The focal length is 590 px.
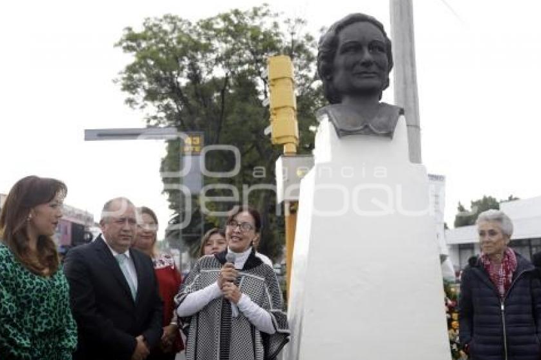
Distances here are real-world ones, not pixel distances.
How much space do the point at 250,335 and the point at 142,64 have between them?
19.2m

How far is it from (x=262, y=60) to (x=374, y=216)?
61.2 feet

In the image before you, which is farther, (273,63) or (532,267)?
(273,63)

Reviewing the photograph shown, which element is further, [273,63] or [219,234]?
[273,63]

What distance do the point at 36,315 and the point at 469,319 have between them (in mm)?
2940

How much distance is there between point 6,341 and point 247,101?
2019 cm

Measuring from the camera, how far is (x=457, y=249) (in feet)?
129

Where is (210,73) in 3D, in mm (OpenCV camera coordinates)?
(-2285, -4053, 22335)

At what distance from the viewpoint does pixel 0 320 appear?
2.77 meters

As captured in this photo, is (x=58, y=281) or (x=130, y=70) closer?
(x=58, y=281)

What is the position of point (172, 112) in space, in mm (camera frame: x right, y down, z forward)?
(-3759, -2589, 22629)

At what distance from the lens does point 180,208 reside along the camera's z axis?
2168 centimetres

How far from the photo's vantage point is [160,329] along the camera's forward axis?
156 inches

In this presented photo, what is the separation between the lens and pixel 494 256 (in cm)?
416

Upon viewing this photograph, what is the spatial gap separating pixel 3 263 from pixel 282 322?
181cm

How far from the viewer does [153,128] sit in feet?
46.6

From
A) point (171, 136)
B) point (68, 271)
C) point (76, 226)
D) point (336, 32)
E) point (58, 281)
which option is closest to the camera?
point (58, 281)

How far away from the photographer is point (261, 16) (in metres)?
22.5

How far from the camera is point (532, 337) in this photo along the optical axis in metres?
3.95

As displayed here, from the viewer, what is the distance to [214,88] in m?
22.5

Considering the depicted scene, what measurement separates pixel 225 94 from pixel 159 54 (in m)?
2.91

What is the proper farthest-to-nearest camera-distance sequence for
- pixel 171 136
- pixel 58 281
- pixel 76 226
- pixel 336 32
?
1. pixel 76 226
2. pixel 171 136
3. pixel 336 32
4. pixel 58 281

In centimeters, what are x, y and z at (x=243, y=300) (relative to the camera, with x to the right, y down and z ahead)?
(-16, 75, 364)
